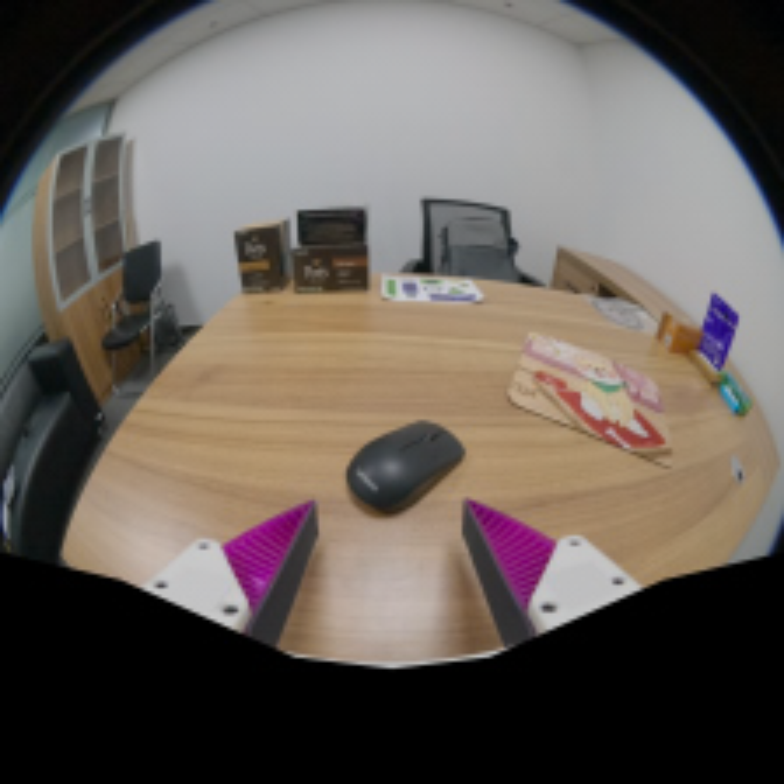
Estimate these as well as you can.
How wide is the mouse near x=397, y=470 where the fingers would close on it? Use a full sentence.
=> From the image, the width of the mouse near x=397, y=470 is estimated at 0.057 m.
